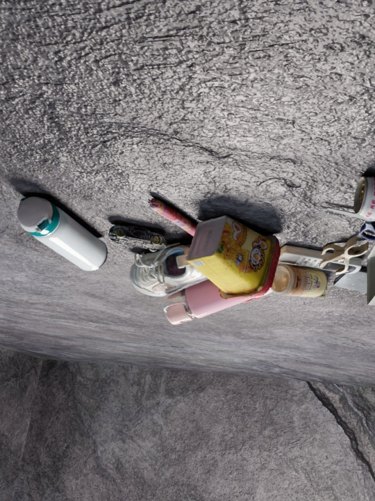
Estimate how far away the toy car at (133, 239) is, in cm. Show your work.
Opposite edges: (108, 232), (166, 242)
Actual size parallel to the image plane ≈ 10.6 cm
Apparent size = √((166 - 108)² + (242 - 232)²) = 59 px
Focal length ≈ 640 px
Depth = focal length · actual size / apparent size = 640 · 10.6 / 59 = 115.0 cm
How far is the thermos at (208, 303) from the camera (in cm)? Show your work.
Opposite edges: (174, 325), (252, 296)
Actual size parallel to the image plane ≈ 15.9 cm
Apparent size = √((252 - 174)² + (325 - 296)²) = 83 px
Depth = focal length · actual size / apparent size = 640 · 15.9 / 83 = 122.6 cm
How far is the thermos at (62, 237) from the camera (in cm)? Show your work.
Opposite edges: (19, 202), (104, 262)
Actual size parallel to the image plane ≈ 18.3 cm
Apparent size = √((104 - 19)² + (262 - 202)²) = 104 px
Depth = focal length · actual size / apparent size = 640 · 18.3 / 104 = 112.6 cm
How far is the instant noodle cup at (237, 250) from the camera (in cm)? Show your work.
Opposite edges: (192, 239), (272, 277)
Actual size parallel to the image plane ≈ 14.7 cm
Apparent size = √((272 - 192)² + (277 - 239)²) = 89 px
Depth = focal length · actual size / apparent size = 640 · 14.7 / 89 = 105.7 cm
